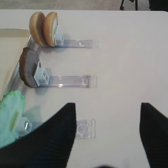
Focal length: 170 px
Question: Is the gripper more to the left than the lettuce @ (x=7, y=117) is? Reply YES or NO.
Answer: NO

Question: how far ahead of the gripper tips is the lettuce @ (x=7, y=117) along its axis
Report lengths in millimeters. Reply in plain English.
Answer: The fingertips would draw even with the lettuce @ (x=7, y=117) after a forward move of 137 mm.

